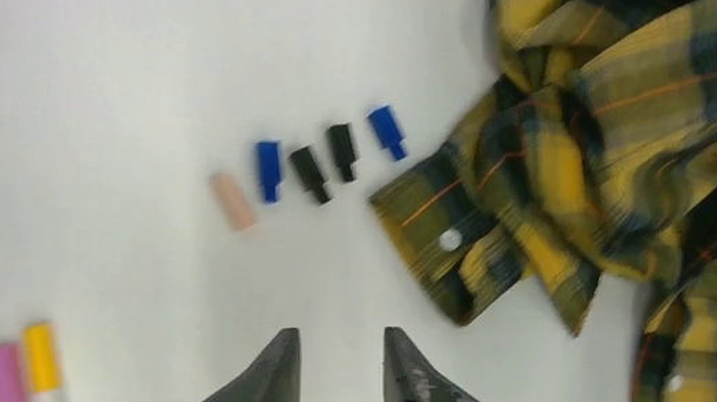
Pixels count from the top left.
Only counting the approach direction, the pink cap at (3, 357) is forward of the fingertip plane by 4.3 centimetres.
Only counting the approach direction, the yellow cap at (36, 336) is forward of the fingertip plane by 5.3 centimetres.
Only counting the approach direction, the blue cap at (382, 120) is forward of the fingertip plane by 19.9 centimetres.
